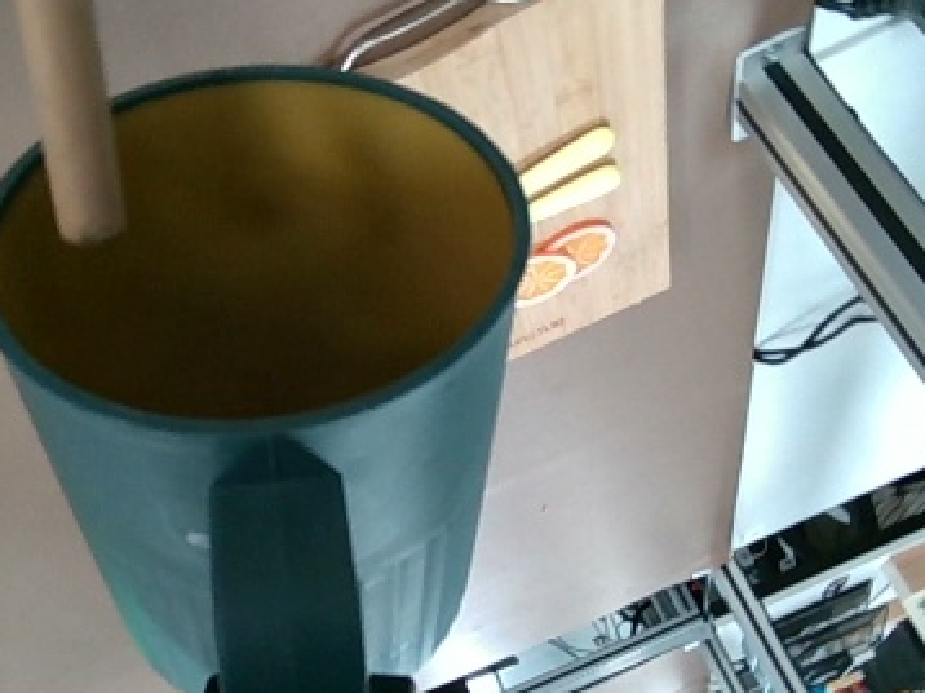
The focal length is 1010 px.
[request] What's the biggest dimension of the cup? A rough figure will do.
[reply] ~11 centimeters
